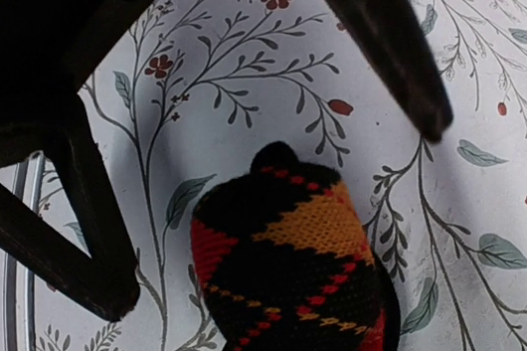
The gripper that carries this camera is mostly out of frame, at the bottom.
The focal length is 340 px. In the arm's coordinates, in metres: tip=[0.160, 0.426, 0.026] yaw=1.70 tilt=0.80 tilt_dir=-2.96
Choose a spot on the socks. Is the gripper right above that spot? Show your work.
Socks: at (288, 283)
Where the gripper would land: (293, 340)
Error right in the picture ≈ 0.003 m
Error up in the picture ≈ 0.020 m
Picture right, in the arm's axes = (cos(yaw), sin(yaw)) = (cos(1.70), sin(1.70)) = (-0.129, 0.992)
Picture up, in the arm's axes = (-sin(yaw), cos(yaw)) = (-0.992, -0.129)
Move = error right × picture right + error up × picture up = 0.003 × (-0.129, 0.992) + 0.020 × (-0.992, -0.129) = (-0.020, 0.000) m
Target = tip + move = (0.160, 0.426) + (-0.020, 0.000) = (0.140, 0.426) m
Distance to move = √((-0.020)² + 0.000²) = 0.02000 m
Lined up (within 0.02 m)? 0.02000 ≥ 0.02, so no
